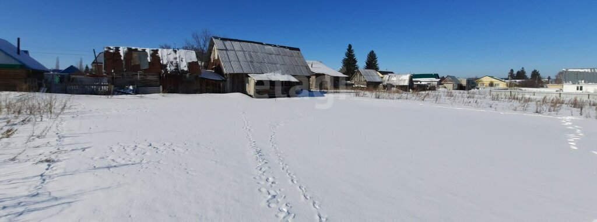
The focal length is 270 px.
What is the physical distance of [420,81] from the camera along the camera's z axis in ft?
206

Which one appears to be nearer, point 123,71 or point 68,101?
point 68,101

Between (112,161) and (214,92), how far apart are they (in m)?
18.9

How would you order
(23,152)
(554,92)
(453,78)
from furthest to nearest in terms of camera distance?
(453,78), (554,92), (23,152)

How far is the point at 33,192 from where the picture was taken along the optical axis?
3.17 metres

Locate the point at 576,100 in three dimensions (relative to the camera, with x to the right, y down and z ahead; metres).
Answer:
(19.71, -0.74, 18.89)

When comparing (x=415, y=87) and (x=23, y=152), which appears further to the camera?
(x=415, y=87)

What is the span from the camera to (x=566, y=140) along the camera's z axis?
7098 millimetres

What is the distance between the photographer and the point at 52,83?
60.4ft

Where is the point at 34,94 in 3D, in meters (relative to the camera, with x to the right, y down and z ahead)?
(-11.97, -0.74, 12.05)

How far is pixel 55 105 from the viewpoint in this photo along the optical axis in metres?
11.1

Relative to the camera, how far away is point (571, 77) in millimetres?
37219

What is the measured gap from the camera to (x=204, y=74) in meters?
22.8

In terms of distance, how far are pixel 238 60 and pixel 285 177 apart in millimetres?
20986

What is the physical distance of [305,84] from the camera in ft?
91.5

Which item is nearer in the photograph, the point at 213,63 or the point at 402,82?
the point at 213,63

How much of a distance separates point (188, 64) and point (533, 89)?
213ft

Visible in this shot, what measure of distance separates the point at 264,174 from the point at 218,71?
21.7m

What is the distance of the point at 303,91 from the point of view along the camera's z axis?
1065 inches

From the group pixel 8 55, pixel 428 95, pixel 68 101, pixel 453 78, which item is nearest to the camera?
pixel 68 101

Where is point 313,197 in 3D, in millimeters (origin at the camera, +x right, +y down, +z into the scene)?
(197, 1106, 3391)

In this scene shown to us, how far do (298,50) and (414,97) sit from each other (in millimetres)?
13403

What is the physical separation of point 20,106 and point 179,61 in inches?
536
